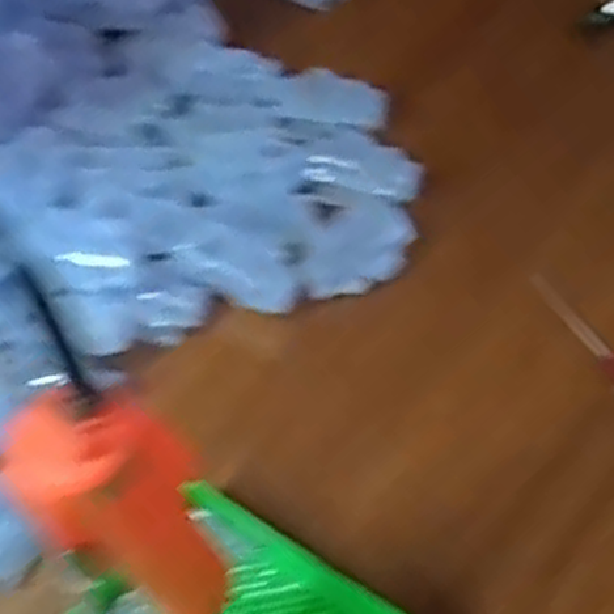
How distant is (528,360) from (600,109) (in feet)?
0.693

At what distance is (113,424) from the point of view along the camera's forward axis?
27.8cm

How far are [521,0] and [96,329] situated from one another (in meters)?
0.371

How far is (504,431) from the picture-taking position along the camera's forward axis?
553 mm

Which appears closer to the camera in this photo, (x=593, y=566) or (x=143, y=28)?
(x=593, y=566)

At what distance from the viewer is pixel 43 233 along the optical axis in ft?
1.866

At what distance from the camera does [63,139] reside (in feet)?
2.084

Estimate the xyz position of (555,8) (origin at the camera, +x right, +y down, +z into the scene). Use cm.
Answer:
(17.1, -20.4, 69.8)

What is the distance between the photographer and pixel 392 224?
1.974 feet

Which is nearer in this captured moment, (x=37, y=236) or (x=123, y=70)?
(x=37, y=236)

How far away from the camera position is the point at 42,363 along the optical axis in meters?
0.563

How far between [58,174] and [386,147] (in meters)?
0.194

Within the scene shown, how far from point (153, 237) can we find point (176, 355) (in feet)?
0.220

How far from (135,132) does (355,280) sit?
6.60 inches

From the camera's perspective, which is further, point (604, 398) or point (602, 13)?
point (602, 13)

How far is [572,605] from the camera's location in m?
0.513

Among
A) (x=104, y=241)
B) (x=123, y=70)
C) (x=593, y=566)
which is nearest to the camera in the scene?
(x=593, y=566)

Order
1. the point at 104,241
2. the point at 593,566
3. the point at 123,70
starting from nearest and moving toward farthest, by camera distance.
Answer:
the point at 593,566
the point at 104,241
the point at 123,70

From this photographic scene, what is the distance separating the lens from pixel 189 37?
0.676 m

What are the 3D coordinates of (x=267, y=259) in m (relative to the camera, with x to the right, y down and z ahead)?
(-0.021, -0.026, 0.575)

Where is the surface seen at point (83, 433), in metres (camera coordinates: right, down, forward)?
(-0.058, 0.034, 0.271)

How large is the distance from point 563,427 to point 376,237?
156mm

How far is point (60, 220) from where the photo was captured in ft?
1.879
